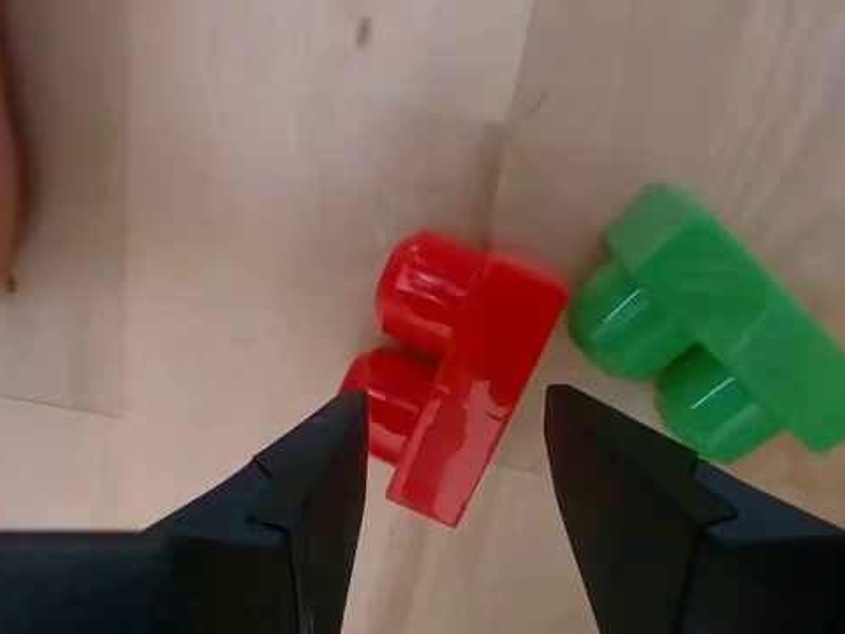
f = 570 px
The hand-frame displacement from the fingertips to the green two-stud brick is 1.9 inches right, 0.6 inches up and 0.5 inches forward.
